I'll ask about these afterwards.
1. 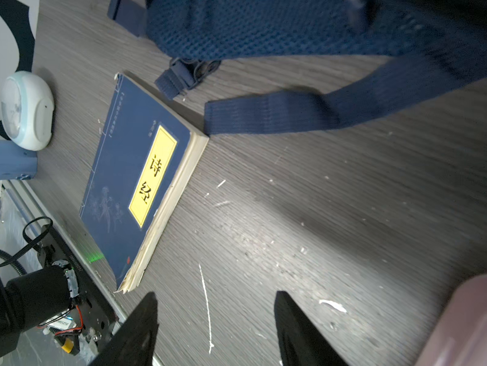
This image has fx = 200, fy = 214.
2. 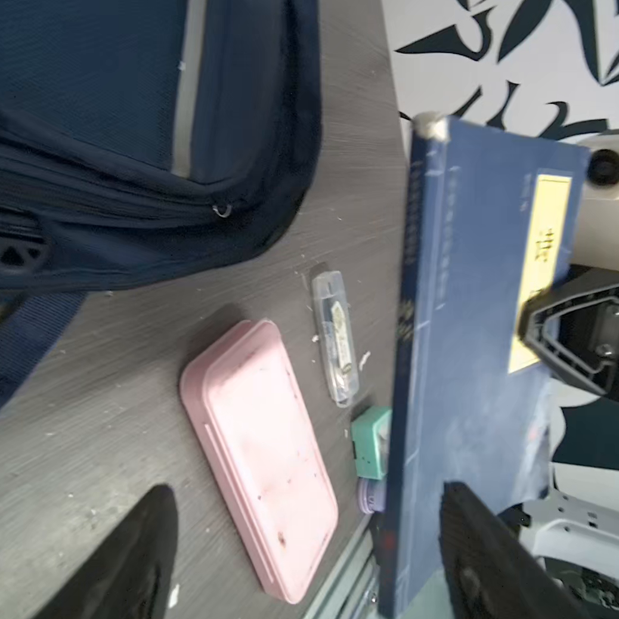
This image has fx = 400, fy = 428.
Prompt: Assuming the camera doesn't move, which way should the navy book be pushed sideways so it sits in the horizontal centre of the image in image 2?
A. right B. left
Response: B

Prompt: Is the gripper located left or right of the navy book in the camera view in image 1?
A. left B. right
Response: B

